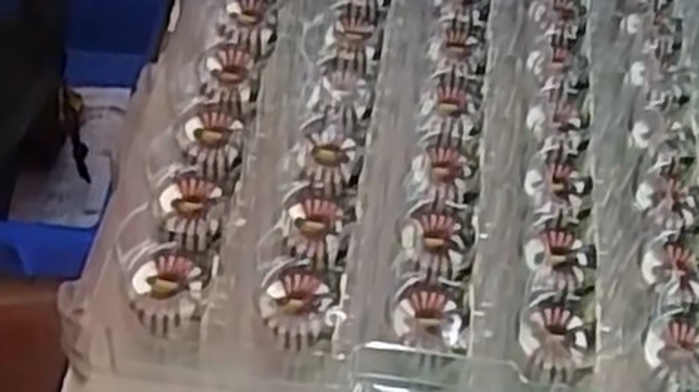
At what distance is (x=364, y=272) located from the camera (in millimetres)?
314

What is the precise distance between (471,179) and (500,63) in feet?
0.21

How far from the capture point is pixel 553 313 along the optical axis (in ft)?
1.01

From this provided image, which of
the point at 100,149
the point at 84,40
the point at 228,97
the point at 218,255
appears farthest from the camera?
the point at 84,40

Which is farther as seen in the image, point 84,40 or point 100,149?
point 84,40

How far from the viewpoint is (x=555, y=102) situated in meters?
0.38

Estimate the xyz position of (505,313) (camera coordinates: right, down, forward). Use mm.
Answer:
(50, 38, 310)

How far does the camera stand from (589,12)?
0.41m

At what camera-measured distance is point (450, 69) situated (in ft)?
1.24

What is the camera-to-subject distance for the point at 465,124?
0.36m

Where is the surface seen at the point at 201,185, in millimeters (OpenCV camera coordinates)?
(-48, -3, 334)

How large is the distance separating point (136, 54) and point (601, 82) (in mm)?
518

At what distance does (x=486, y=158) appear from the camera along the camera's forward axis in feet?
1.15

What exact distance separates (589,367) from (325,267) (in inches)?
3.50

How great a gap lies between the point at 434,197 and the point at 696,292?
3.70 inches

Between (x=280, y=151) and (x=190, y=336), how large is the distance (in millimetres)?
78

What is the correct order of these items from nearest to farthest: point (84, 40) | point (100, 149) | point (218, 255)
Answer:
point (218, 255) → point (100, 149) → point (84, 40)

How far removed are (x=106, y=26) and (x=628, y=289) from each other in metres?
0.59

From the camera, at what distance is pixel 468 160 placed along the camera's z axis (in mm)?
351

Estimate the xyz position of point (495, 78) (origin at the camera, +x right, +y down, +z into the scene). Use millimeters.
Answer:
(57, -46, 378)

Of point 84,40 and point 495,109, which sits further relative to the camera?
point 84,40

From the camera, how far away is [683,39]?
1.305ft
